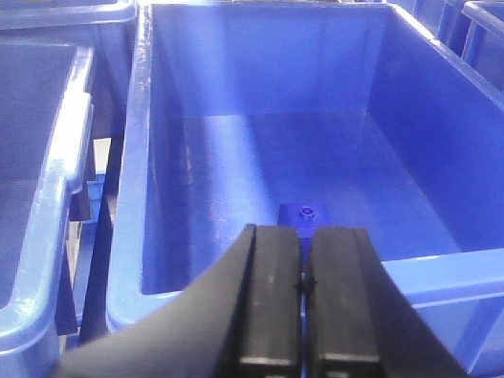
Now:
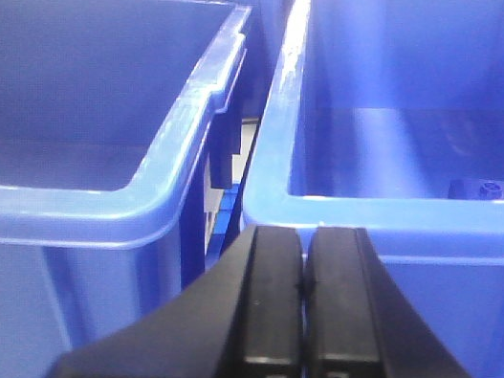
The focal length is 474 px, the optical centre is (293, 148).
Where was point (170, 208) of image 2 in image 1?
[46, 314]
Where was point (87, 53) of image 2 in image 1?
out of view
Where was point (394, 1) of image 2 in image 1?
[232, 24]
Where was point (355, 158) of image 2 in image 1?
[207, 171]
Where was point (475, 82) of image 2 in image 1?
[307, 90]
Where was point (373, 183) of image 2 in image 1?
[224, 197]
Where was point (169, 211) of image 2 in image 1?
[46, 317]
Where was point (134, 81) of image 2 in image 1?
out of view
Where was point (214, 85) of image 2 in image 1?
[68, 169]
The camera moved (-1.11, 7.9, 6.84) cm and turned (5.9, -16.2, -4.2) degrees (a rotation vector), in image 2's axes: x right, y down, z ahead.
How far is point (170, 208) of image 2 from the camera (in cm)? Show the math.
Same point in image 1: (46, 314)
Lens distortion: small
Corrected for the turn = (46, 314) rotated by (-5.9, 16.2, 4.2) degrees = (180, 338)
Parallax in y = 338 - 208 = 130 px
Pixels from centre = 338 - 148 = 190 px
Depth = (focal length × move down - pixels from centre × move ahead) / parallax = (474 × 7.9 - 190 × 6.84) / 130 = (3744.6 - 1299.6) / 130 = 2445 / 130 = 18.8 cm
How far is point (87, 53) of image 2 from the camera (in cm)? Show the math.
Same point in image 1: out of view, so can't triangulate
Depth ≈ 49.1 cm
